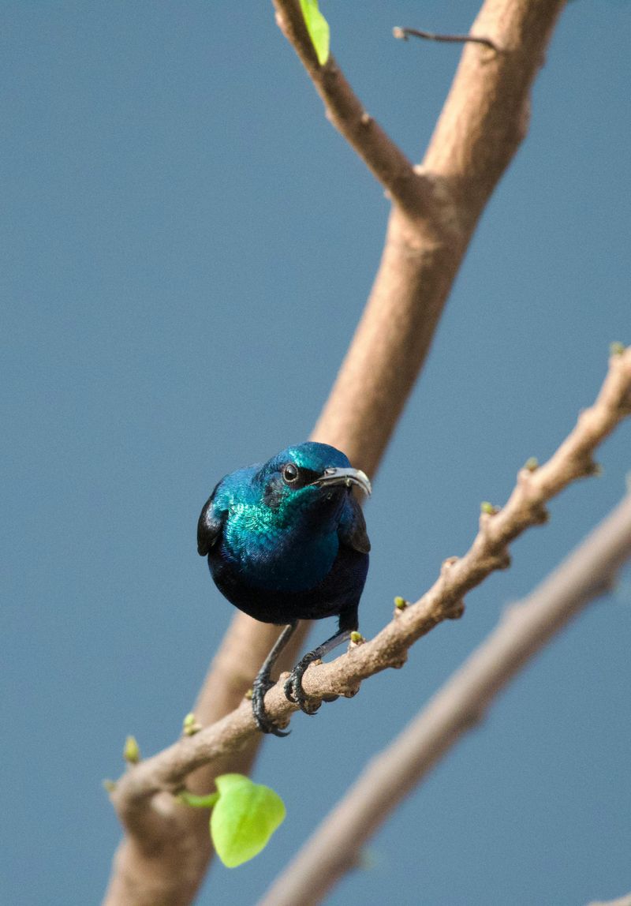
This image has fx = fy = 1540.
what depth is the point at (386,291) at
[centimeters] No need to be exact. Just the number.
46
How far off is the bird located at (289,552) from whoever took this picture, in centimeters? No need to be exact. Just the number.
32
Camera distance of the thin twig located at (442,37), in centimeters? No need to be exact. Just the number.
39
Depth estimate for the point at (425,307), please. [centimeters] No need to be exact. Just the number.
46
